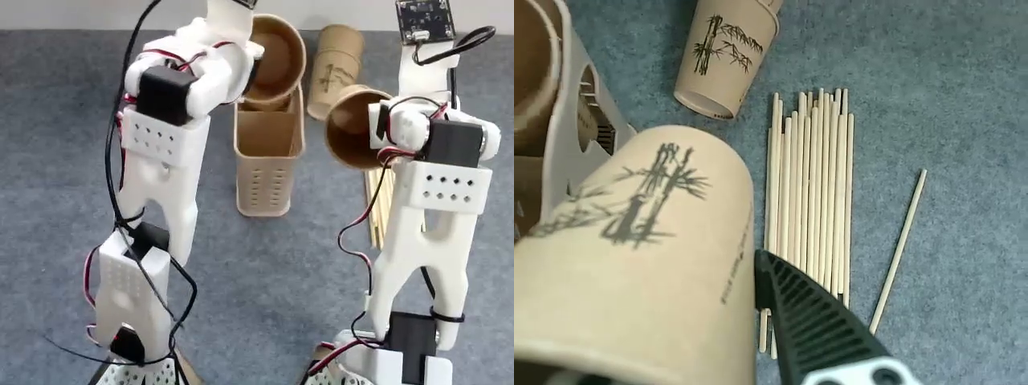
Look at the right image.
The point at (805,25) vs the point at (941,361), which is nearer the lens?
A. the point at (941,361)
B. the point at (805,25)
A. the point at (941,361)
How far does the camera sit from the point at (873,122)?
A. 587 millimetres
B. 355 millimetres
B. 355 millimetres
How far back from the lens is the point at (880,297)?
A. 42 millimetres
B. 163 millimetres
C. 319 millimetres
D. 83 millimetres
C. 319 millimetres
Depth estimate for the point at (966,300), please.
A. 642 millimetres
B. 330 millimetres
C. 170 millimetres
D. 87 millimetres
B. 330 millimetres
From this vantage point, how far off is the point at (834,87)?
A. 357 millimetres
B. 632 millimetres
A. 357 millimetres
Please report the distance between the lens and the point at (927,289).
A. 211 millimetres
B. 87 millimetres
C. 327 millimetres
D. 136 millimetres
C. 327 millimetres
